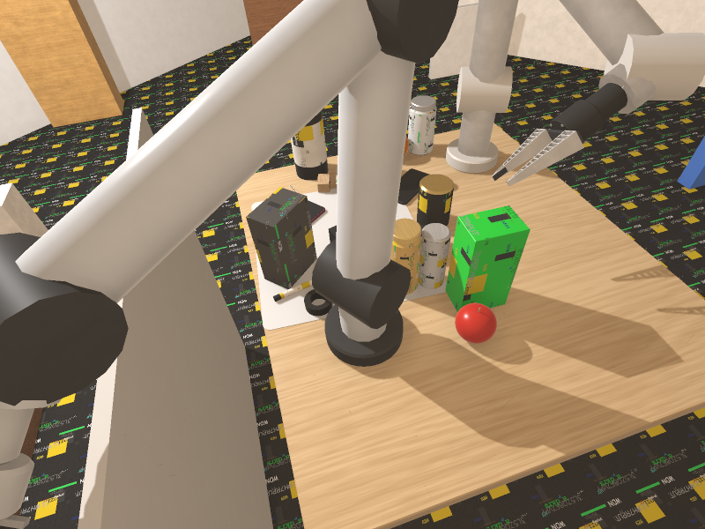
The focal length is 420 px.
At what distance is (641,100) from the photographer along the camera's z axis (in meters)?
0.69

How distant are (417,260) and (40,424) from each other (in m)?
1.56

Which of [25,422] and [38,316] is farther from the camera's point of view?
[25,422]

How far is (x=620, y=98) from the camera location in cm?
69.3

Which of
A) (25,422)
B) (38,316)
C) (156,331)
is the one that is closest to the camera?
(38,316)

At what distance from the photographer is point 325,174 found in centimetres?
108.5

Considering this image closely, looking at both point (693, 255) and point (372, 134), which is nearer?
point (372, 134)

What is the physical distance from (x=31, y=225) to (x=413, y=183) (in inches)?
60.87

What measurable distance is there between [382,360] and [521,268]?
0.36 metres

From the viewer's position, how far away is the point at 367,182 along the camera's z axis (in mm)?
503

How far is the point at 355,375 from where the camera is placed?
0.71 m

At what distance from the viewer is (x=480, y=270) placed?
698mm

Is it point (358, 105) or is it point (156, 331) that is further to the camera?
point (156, 331)

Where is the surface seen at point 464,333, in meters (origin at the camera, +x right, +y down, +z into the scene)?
(0.192, 0.118, 0.709)

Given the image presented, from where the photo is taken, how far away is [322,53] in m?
0.37

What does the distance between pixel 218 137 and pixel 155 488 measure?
0.42 metres

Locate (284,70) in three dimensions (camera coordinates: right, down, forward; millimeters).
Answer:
(-59, -167, 359)

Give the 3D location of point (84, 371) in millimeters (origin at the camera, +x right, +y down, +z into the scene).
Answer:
(-236, 94, 365)

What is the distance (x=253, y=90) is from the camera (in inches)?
13.94

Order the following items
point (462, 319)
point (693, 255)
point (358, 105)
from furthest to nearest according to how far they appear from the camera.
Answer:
point (693, 255) → point (462, 319) → point (358, 105)

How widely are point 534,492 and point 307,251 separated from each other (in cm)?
105.5

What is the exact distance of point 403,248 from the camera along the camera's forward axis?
72.5 centimetres

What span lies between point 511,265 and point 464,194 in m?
0.37
